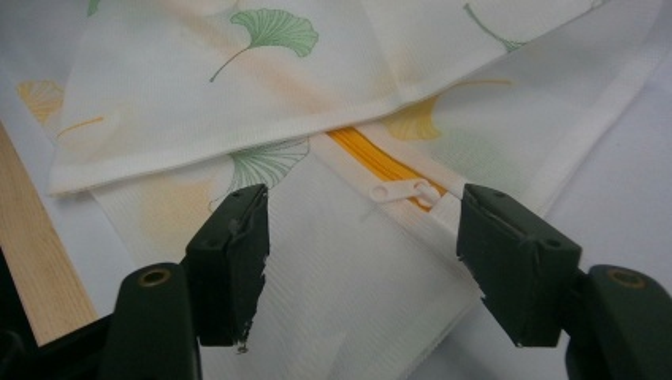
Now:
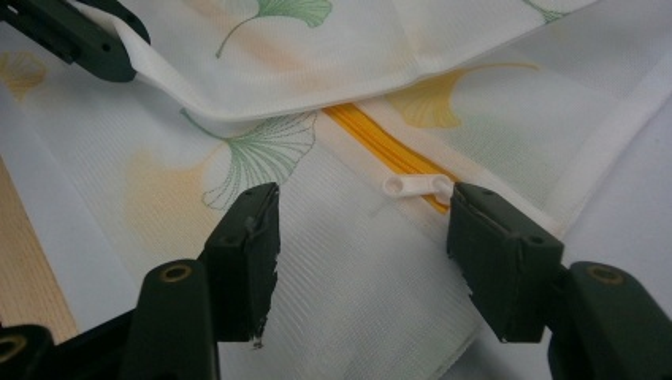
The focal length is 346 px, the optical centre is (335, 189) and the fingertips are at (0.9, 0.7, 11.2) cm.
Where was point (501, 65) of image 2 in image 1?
[478, 83]
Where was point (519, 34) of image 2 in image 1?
[484, 63]
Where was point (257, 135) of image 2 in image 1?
[258, 148]
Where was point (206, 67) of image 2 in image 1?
[207, 92]
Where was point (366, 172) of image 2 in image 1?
[354, 179]
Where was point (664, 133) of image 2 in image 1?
[624, 138]
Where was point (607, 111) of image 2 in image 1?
[574, 120]
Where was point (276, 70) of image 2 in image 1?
[269, 96]
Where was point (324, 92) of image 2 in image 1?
[314, 116]
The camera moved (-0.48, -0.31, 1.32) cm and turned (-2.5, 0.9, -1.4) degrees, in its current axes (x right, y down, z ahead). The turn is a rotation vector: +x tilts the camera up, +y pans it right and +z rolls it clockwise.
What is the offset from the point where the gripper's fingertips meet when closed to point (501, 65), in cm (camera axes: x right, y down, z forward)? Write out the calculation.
Match in image 1: (478, 83)
Lens distortion: small
Without the rotation = (478, 83) rotated by (2.5, -0.9, 1.4) degrees = (476, 71)
Shift in x = 476 - 501 = -25 px
Pixels from centre = 476 - 335 = 141 px
Depth = (focal length × move right - pixels from centre × move ahead) / shift = (346 × (-0.48) - 141 × 1.32) / (-25) = (-166.08 - 186.12) / (-25) = -352.2 / (-25) = 14.1 cm
Right of the camera = (x - centre x) × depth / focal length = (501 - 335) × 14.1 / 346 = 6.8 cm
Down from the camera = (y - centre y) × depth / focal length = (65 - 189) × 14.1 / 346 = -5.1 cm
From the fingertips = (right, down, depth) - fingertips = (6.8, -5.1, 14.1) - (0.9, 0.7, 11.2) = (5.9, -5.8, 2.9) cm
Between the fingers? no
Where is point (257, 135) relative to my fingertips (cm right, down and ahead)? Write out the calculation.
Match in image 1: (258, 148)
Lens distortion: small
Without the rotation = (258, 148) rotated by (2.5, -0.9, 1.4) degrees = (253, 130)
Shift in y = 130 - 135 = -5 px, too small to triangulate
Estimated depth ≈ 13.4 cm
Right of the camera = (x - centre x) × depth / focal length = (257 - 335) × 13.4 / 346 = -3.0 cm
Down from the camera = (y - centre y) × depth / focal length = (135 - 189) × 13.4 / 346 = -2.1 cm
From the fingertips = (right, down, depth) - fingertips = (-3.0, -2.1, 13.4) - (0.9, 0.7, 11.2) = (-3.9, -2.8, 2.2) cm
Between the fingers? no
